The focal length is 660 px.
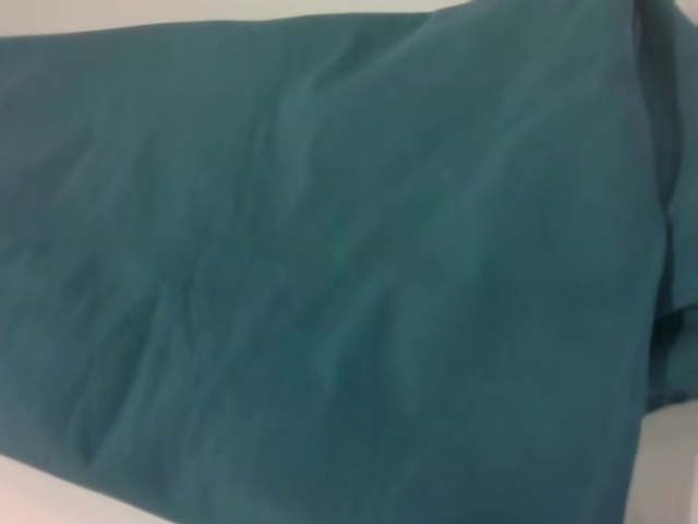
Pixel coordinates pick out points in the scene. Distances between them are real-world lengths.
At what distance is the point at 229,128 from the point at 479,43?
12.3 centimetres

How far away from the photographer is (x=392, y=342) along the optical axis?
0.235m

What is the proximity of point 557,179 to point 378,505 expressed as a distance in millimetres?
134

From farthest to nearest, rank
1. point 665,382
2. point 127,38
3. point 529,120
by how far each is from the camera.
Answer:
point 127,38
point 529,120
point 665,382

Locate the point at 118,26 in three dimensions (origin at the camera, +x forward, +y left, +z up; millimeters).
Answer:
(385, 137, 138)

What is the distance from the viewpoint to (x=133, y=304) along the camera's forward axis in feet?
0.934

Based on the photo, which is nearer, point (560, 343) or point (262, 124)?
point (560, 343)

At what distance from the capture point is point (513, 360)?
0.223 m

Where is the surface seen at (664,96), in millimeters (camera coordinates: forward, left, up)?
(255, -118, 65)

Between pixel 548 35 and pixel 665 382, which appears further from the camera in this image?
pixel 548 35

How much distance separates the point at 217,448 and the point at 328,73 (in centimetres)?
18.0

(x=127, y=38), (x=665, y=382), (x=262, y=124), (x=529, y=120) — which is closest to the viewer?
(x=665, y=382)

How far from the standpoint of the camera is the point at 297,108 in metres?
0.312

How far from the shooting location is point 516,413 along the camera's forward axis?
214 millimetres

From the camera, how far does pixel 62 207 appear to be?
0.328 meters

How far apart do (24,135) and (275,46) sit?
0.484ft

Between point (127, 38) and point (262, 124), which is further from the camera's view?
point (127, 38)

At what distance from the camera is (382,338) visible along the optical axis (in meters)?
0.237

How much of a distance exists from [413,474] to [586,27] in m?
0.197

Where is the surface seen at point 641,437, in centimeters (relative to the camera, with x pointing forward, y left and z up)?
(21.0, -9.0, -5.4)

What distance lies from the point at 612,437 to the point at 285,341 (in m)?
0.118

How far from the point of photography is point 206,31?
35.9 centimetres

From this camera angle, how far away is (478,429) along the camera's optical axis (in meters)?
0.215
